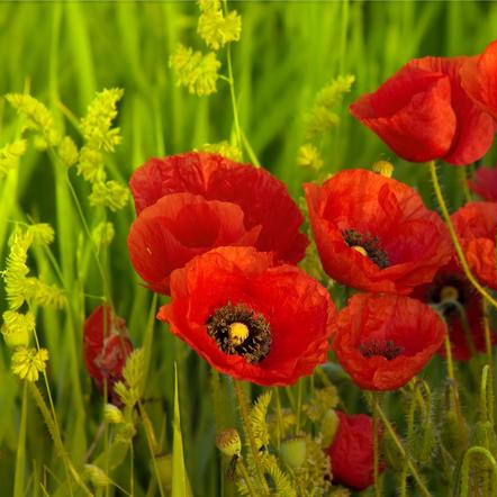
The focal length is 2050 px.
**From the camera, how far is the hairy flower stem at (x=461, y=251)?**
Approx. 85.7 cm.

**Ignore everything else; how wide is the flower head at (x=250, y=316)?**
Approx. 6.5 cm.

**Give an estimate of the overall length of the red poppy flower at (x=231, y=190).**
Approx. 7.5 cm.

**Q: distance between the hairy flower stem at (x=461, y=251) and the flower head at (x=250, y=316)?**
Approx. 10.0 cm.

